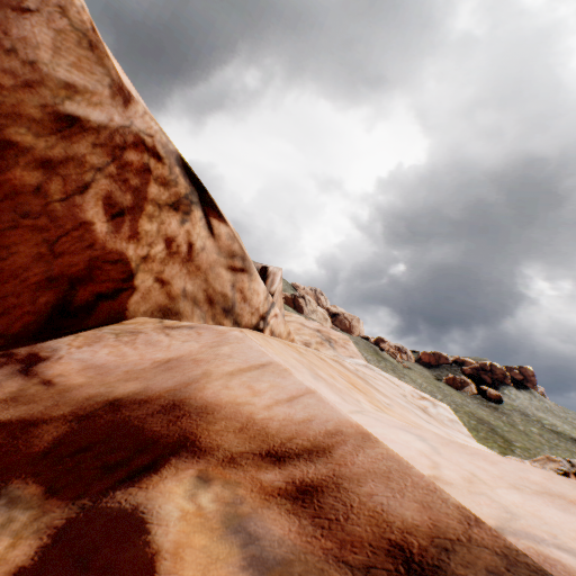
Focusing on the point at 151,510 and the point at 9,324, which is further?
the point at 9,324

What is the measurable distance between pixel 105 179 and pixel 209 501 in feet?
18.7

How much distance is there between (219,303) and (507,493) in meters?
6.03

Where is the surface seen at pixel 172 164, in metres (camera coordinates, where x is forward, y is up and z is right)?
(7.14, 2.56, -2.40)

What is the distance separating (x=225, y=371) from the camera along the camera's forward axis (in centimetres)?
386

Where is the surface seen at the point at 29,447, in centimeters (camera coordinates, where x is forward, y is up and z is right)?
(281, -122, -201)

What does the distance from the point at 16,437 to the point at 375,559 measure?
2.94 m

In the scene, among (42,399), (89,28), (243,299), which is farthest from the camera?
(243,299)

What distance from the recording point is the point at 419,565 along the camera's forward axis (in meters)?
1.69

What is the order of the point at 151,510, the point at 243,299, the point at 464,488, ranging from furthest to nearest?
the point at 243,299 > the point at 464,488 > the point at 151,510

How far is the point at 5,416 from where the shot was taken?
3.39m

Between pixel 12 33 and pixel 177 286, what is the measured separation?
4838mm

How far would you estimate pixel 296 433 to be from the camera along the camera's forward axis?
8.84ft

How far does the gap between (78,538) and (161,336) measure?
361 centimetres

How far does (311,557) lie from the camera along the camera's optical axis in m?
1.73

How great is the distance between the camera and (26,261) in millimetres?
5448

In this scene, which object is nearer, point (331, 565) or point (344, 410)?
point (331, 565)

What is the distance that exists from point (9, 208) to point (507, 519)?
6.74 meters

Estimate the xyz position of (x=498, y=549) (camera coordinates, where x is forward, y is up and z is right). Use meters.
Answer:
(1.75, -1.16, 0.93)

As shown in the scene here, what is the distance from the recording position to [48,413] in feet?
11.0

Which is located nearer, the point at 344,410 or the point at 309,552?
the point at 309,552

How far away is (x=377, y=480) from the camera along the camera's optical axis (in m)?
2.20

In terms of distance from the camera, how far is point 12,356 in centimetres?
499
